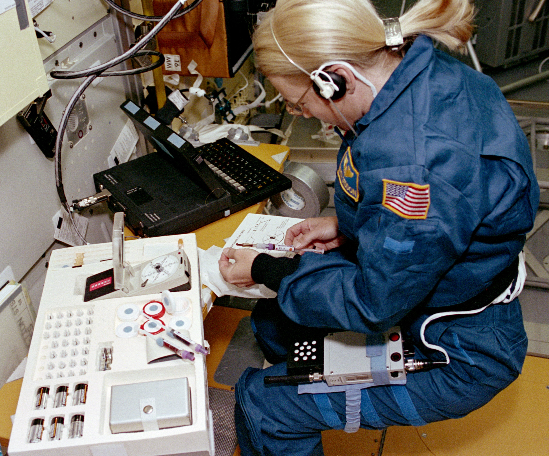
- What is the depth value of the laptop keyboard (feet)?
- about 5.0 feet
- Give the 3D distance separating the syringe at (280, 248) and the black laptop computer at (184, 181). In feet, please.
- about 0.8 feet
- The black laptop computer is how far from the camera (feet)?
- about 4.8 feet
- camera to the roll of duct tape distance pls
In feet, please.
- about 5.4 feet
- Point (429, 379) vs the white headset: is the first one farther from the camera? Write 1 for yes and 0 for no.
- 1
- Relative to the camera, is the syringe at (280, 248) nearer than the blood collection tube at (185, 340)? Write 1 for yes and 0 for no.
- 0
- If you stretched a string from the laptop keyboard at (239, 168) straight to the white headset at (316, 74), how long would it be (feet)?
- about 1.5 feet
